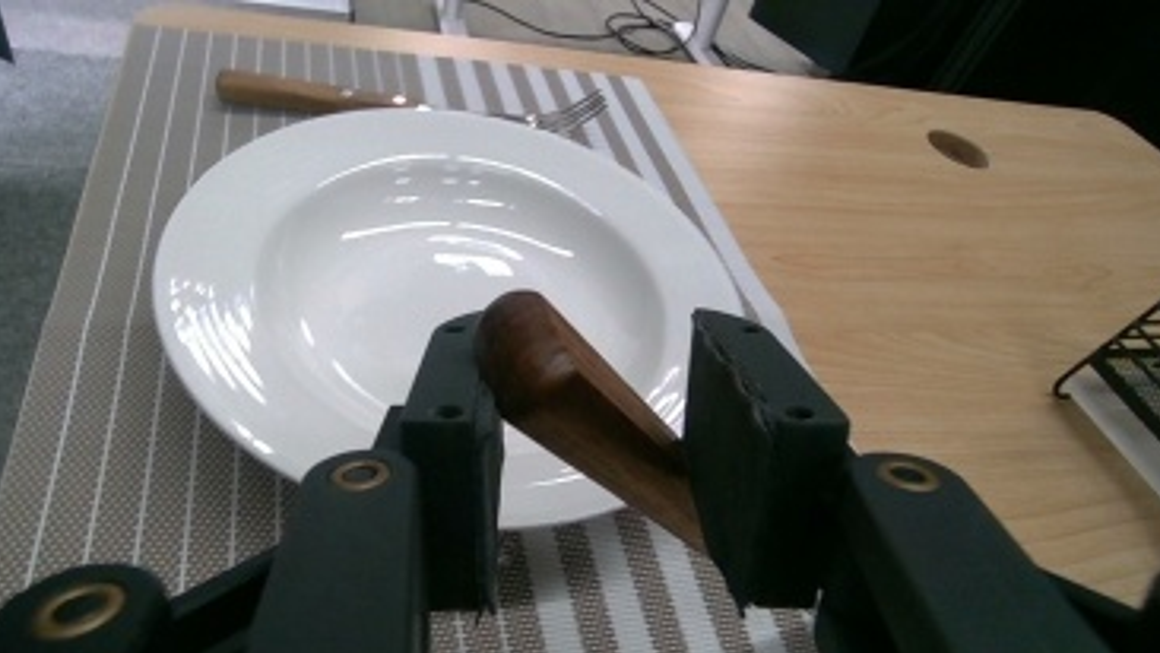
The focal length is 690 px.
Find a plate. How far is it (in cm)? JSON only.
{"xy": [375, 217], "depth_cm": 29.1}
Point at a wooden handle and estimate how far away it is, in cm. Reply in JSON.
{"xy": [549, 388], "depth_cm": 9.3}
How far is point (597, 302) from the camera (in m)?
0.294
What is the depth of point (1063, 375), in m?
0.356
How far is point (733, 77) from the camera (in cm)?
50.3
